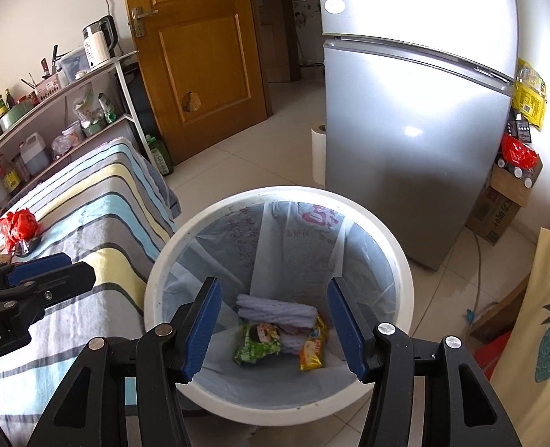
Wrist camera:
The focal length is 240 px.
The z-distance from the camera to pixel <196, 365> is 0.070 m.
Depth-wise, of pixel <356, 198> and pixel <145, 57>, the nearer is pixel <356, 198>.
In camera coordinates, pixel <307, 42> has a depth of 2.513 m.
